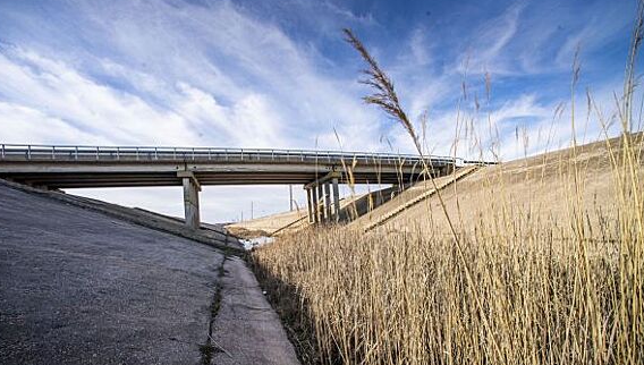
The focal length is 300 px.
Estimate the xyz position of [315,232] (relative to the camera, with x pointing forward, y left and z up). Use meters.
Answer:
(6.76, 0.14, -1.15)

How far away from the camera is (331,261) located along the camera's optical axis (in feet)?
12.3

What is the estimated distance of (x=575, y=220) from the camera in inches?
63.2

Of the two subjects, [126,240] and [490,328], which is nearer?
[490,328]

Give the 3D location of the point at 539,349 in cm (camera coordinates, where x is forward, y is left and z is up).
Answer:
(164, -119, -92)

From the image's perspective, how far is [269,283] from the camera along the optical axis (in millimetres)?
4961

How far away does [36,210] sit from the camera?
18.5ft

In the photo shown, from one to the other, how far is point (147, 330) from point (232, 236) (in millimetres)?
19731

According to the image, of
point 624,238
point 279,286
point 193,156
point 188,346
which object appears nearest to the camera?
point 624,238

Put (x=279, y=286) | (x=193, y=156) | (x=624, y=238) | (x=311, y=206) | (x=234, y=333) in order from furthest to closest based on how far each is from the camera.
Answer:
(x=311, y=206), (x=193, y=156), (x=279, y=286), (x=234, y=333), (x=624, y=238)

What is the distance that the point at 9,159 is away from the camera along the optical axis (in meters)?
15.9

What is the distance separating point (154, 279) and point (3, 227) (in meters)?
2.10

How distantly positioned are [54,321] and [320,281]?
2.30 m

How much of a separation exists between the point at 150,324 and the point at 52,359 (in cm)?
69

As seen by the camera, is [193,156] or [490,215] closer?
[490,215]

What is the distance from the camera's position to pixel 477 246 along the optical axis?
194 centimetres

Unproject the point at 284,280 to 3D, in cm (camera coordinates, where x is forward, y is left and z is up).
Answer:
(486, 62, -160)

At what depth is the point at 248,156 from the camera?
21478 mm

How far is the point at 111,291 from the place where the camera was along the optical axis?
2463mm

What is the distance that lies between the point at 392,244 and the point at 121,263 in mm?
3410

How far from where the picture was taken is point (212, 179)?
2381 cm

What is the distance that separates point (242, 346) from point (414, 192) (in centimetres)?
1720

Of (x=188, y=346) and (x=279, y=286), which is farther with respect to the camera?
(x=279, y=286)
